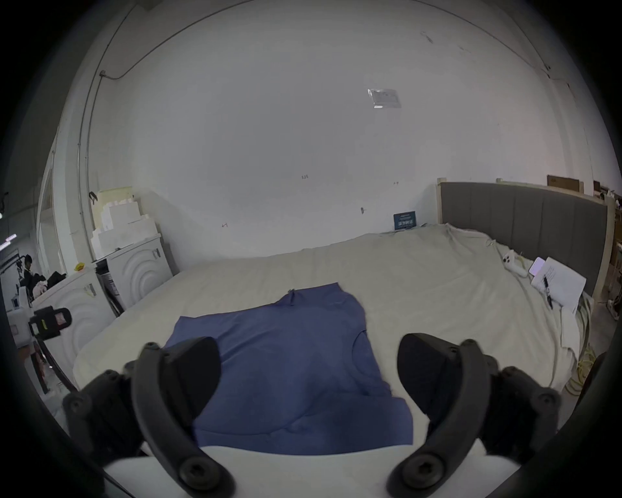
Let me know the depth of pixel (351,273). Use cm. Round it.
Depth: 73 centimeters.
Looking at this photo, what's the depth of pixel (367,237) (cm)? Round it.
Looks like 116 centimeters.
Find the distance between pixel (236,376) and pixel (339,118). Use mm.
Just about 1395 millimeters.
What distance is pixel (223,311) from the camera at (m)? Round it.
The camera is 0.61 meters from pixel (223,311).
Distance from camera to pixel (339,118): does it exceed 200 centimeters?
no
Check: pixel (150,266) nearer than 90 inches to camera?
yes
